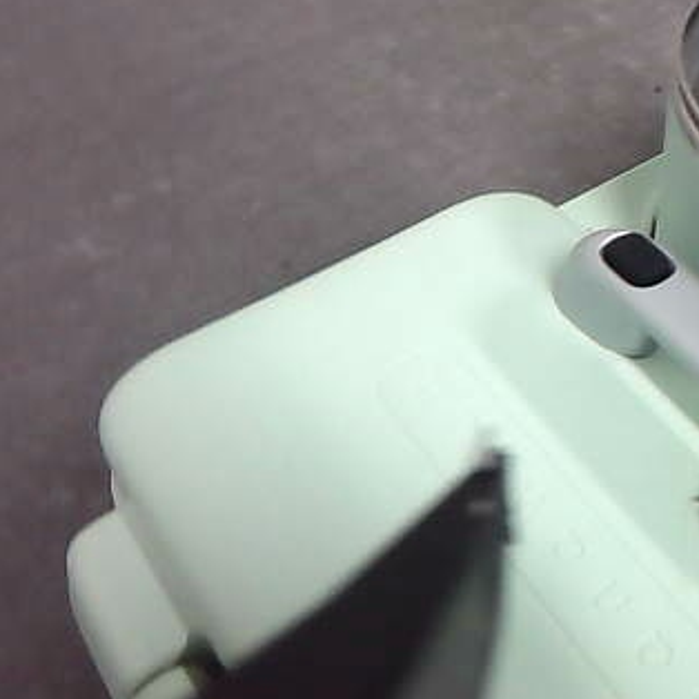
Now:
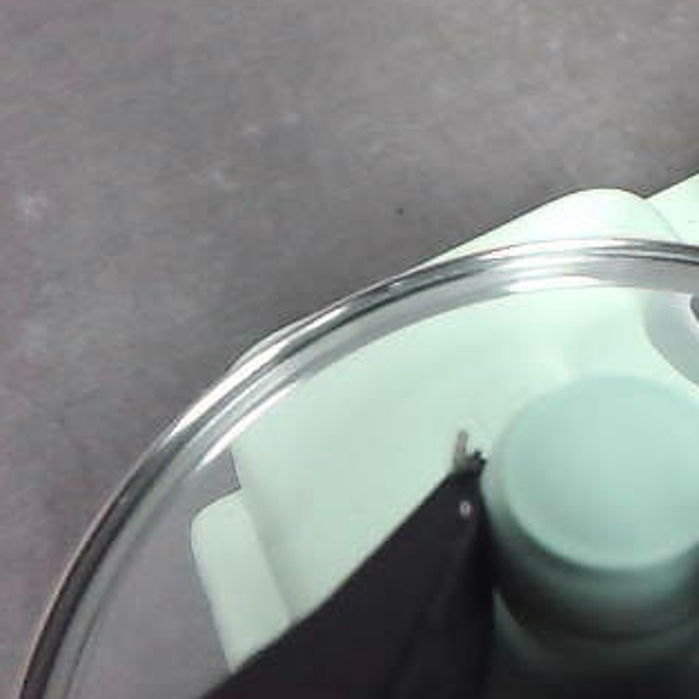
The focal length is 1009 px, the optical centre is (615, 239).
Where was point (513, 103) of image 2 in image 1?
[397, 158]
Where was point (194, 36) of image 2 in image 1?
[58, 116]
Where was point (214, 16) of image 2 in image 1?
[79, 97]
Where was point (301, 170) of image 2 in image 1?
[177, 232]
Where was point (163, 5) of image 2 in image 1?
[23, 90]
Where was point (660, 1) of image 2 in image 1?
[536, 63]
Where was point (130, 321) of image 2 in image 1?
out of view
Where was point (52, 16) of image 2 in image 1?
out of view
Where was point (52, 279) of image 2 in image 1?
out of view
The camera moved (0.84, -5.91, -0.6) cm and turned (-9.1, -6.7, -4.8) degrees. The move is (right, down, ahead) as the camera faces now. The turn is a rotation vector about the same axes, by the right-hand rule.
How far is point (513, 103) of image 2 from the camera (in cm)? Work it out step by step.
Match in image 1: (397, 158)
Lens distortion: small
Without the rotation = (397, 158) rotated by (9.1, 6.7, 4.8) degrees = (528, -17)
Disparity in y = -17 - 103 = -120 px
Pixels from centre = -17 - 239 = -256 px
Depth = (focal length * move down - pixels from centre * move ahead) / disparity = (1009 * (-5.91) - (-256) * (-0.6)) / (-120) = (-5963.19 - 153.6) / (-120) = -6116.79 / (-120) = 51.0 cm
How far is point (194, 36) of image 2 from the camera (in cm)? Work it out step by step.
Match in image 1: (58, 116)
Lens distortion: small
Without the rotation = (58, 116) rotated by (9.1, 6.7, 4.8) degrees = (205, -81)
Disparity in y = -81 - 36 = -117 px
Pixels from centre = -81 - 239 = -320 px
Depth = (focal length * move down - pixels from centre * move ahead) / disparity = (1009 * (-5.91) - (-320) * (-0.6)) / (-117) = (-5963.19 - 192) / (-117) = -6155.19 / (-117) = 52.6 cm
